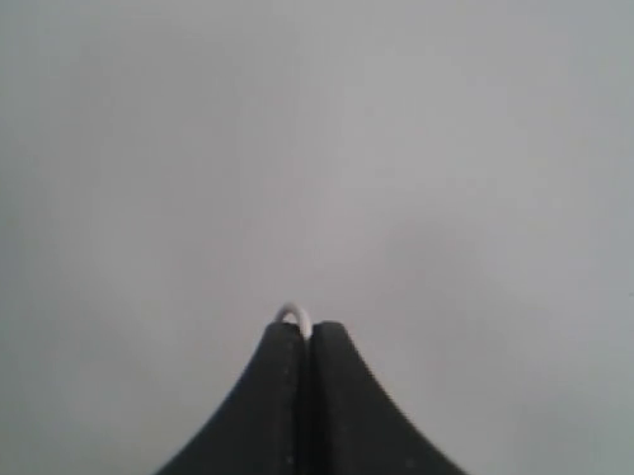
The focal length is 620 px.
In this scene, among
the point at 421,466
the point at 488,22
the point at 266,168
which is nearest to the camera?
the point at 421,466

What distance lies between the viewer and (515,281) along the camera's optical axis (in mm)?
486

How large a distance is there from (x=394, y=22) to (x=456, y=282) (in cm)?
21.4

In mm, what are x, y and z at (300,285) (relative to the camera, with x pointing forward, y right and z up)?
(577, -15, -43)

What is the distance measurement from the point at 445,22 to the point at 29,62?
0.405 metres

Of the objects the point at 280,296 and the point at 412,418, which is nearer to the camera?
the point at 412,418

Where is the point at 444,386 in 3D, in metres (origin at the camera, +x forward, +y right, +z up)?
(0.523, 0.103, -0.121)

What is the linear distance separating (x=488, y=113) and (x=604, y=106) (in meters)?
0.078

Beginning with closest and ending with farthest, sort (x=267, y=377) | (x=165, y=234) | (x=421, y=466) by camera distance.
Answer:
(x=421, y=466) → (x=267, y=377) → (x=165, y=234)

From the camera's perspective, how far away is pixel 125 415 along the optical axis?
70.5 cm

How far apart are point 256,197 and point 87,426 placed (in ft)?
1.181

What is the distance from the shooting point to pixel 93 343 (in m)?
0.717

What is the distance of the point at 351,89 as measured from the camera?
52.2 cm

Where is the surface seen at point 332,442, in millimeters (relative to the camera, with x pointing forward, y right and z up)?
(80, 2, -25)

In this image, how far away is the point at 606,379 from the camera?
465mm

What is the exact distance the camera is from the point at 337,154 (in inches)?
21.25

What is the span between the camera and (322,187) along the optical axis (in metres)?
0.552

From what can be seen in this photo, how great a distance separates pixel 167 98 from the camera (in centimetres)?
61.1

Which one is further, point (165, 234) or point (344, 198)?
point (165, 234)

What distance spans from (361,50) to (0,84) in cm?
37.6

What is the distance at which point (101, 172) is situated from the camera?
67.3cm

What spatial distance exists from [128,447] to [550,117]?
1.814 feet

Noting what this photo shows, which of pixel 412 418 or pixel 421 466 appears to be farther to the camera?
pixel 412 418
